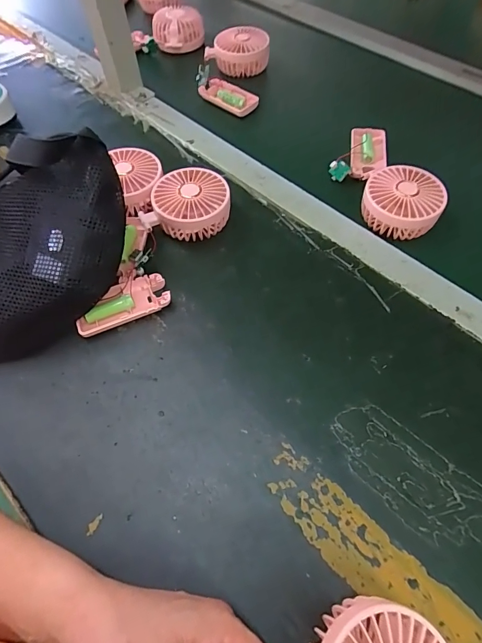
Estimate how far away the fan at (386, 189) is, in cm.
46.2
